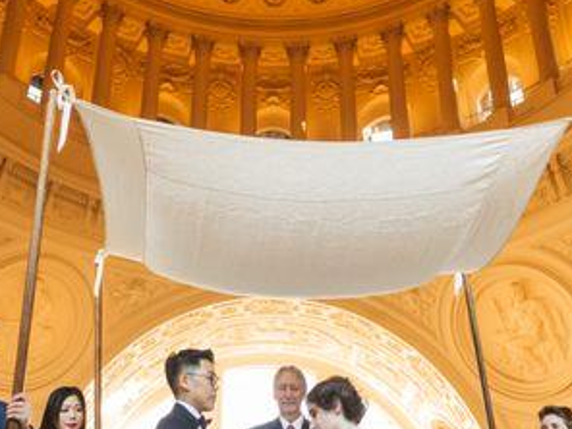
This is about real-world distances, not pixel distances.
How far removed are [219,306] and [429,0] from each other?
310 inches

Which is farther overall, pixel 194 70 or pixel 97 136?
pixel 194 70

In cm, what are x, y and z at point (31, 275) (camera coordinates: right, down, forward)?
(-134, 32, 452)

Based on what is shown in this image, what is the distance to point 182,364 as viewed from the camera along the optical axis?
15.3 feet

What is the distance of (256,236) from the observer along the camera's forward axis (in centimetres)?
624

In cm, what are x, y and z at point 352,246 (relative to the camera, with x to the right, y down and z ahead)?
(49, 23, 637)

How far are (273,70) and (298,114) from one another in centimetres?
285

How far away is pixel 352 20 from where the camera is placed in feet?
61.8

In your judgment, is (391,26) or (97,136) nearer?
(97,136)

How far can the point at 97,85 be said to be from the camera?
622 inches

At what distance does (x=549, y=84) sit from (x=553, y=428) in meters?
10.5

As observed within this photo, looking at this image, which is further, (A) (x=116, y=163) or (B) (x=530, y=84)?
(B) (x=530, y=84)

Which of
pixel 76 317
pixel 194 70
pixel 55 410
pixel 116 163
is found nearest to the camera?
pixel 55 410

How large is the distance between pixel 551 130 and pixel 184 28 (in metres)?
13.3

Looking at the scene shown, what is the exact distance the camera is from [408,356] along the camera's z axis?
51.9ft

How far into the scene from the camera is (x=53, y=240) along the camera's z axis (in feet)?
47.2

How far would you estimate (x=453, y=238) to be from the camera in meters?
6.41

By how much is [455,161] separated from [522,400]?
9681 millimetres

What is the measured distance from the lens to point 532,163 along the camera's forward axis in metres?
6.30

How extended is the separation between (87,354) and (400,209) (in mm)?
9764

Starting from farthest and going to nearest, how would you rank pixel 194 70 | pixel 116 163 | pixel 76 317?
pixel 194 70, pixel 76 317, pixel 116 163

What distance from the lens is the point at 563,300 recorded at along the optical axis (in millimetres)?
14216

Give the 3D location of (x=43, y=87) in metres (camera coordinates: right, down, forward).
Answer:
(-4.54, -2.37, 16.00)
